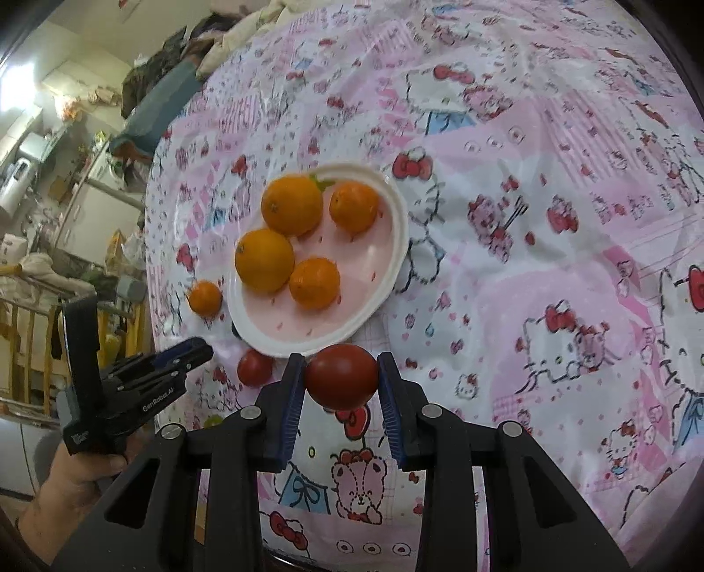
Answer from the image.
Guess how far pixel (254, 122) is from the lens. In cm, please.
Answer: around 40.7 centimeters
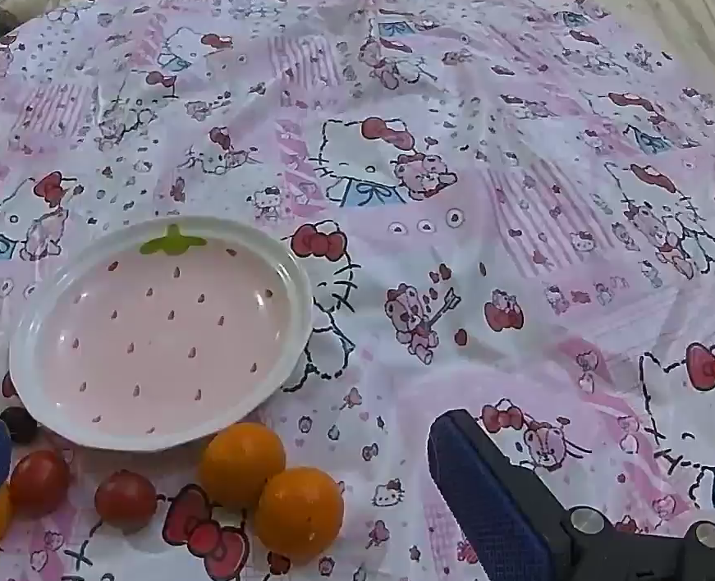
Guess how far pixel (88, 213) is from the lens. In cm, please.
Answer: around 38.2 centimeters
